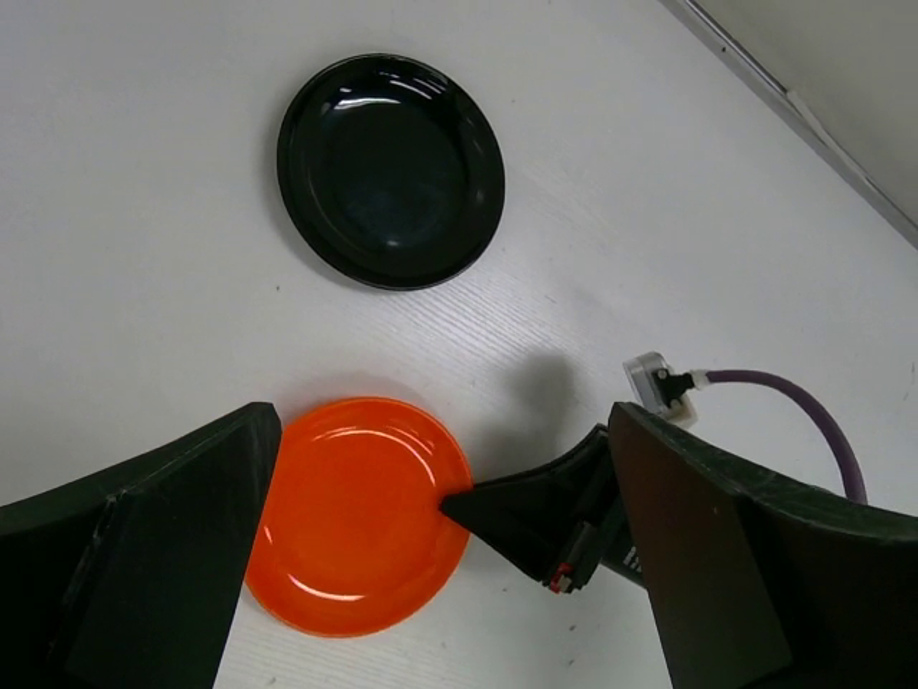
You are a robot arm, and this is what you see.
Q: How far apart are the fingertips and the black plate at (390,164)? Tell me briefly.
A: About 26.1 centimeters from the black plate at (390,164).
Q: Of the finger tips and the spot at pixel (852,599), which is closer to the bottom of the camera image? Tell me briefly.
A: The spot at pixel (852,599) is nearer the bottom of the camera image than the finger tips.
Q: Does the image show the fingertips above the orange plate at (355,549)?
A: Yes.
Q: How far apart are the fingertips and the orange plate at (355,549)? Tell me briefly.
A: About 24.8 centimeters from the orange plate at (355,549).
